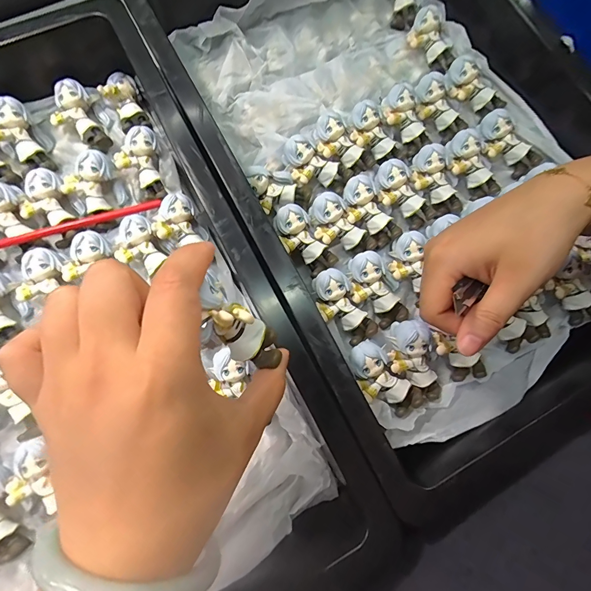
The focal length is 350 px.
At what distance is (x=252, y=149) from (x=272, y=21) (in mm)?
130

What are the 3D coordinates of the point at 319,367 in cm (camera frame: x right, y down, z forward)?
(1.5, 4.6, 21.9)

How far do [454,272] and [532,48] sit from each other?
25.2 centimetres

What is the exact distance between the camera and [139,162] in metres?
0.28

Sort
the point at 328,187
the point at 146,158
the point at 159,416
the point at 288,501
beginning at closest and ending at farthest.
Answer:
the point at 159,416
the point at 288,501
the point at 146,158
the point at 328,187

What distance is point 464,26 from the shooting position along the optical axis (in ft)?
1.08

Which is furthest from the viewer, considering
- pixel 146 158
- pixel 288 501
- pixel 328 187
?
pixel 328 187

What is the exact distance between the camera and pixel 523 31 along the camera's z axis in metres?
0.30

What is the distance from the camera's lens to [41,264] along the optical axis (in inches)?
10.12

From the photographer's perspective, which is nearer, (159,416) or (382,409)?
(159,416)

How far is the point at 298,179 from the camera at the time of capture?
0.982 feet

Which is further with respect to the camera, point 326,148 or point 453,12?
point 453,12

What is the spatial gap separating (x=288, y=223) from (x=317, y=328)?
0.10 meters

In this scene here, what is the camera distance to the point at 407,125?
1.040 ft

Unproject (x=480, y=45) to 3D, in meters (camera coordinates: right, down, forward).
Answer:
(0.177, -0.238, 0.331)

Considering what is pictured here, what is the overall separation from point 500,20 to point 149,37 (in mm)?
299

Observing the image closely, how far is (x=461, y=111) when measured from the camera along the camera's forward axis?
0.34 meters

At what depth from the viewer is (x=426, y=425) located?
0.26m

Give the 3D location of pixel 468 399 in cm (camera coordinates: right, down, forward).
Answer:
(13.3, 8.0, 26.7)

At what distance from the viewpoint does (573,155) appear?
1.007ft

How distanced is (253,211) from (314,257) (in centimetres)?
6.8
